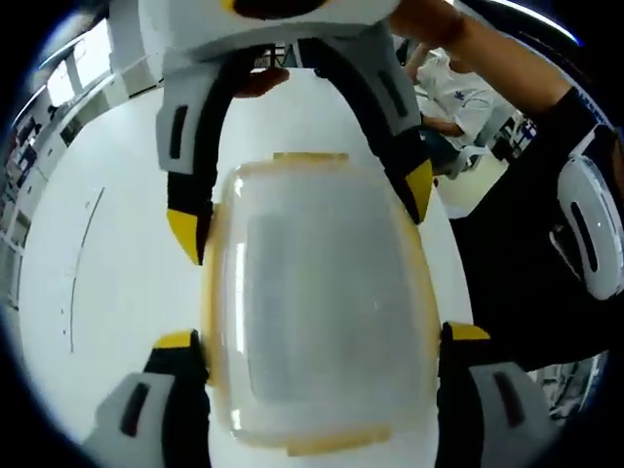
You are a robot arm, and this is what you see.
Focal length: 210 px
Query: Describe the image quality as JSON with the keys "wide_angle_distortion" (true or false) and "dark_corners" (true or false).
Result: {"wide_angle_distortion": true, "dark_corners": true}
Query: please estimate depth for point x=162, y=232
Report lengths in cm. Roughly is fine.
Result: 19 cm
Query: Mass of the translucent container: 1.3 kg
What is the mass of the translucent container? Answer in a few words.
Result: 1.3 kg
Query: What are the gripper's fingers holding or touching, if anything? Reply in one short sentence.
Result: The yellow-tipped fingers are around a translucent plastic container with yellowish tape on its edges.
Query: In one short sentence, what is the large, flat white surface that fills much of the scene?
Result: It is a white tabletop.
